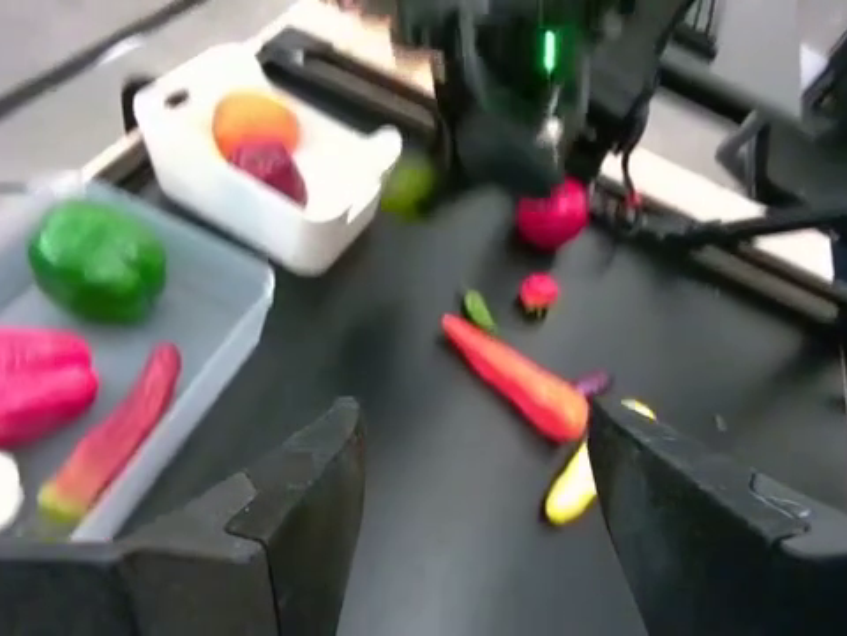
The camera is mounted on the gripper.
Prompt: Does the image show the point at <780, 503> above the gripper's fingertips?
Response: No.

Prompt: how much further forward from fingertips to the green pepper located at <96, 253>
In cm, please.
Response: ~28.1 cm.

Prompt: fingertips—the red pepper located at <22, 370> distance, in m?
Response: ~0.344 m.

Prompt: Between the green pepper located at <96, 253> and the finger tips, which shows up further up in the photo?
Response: The green pepper located at <96, 253>.

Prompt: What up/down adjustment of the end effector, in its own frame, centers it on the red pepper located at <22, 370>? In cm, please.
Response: Down: 8.7 cm.

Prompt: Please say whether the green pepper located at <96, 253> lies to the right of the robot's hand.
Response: No.

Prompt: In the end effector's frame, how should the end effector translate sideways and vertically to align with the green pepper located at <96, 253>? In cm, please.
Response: Left: 23.7 cm, then down: 3.1 cm.

